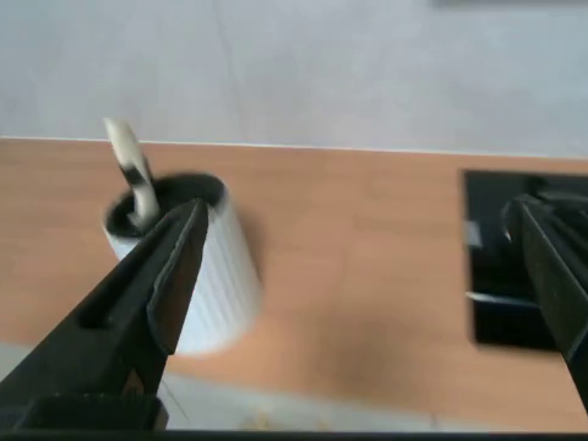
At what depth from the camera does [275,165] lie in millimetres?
894

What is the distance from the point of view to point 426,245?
634 millimetres

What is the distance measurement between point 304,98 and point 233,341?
0.552 meters

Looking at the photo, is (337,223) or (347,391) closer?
(347,391)

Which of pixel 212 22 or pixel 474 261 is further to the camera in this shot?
pixel 212 22

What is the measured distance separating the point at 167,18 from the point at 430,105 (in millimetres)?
575

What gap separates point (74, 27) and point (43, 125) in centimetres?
35.2

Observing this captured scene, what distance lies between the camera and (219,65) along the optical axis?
885 millimetres

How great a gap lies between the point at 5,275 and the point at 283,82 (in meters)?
0.628

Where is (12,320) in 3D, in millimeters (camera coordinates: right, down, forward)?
(-421, 151, 638)

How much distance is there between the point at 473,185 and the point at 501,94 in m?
0.190

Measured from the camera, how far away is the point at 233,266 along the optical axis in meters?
0.503

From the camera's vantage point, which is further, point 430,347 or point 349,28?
point 349,28

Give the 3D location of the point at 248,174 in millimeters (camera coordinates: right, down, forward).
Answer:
(-97, -99, 880)

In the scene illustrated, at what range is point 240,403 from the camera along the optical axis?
1.863ft

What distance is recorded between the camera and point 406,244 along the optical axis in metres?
0.644

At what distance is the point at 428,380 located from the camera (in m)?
0.461

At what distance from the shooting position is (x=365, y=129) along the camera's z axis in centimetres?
87.9

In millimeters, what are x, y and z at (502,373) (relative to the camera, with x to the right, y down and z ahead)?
(249, 183, 454)

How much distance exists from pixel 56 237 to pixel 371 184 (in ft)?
2.008

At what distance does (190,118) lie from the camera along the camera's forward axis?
1.003 meters
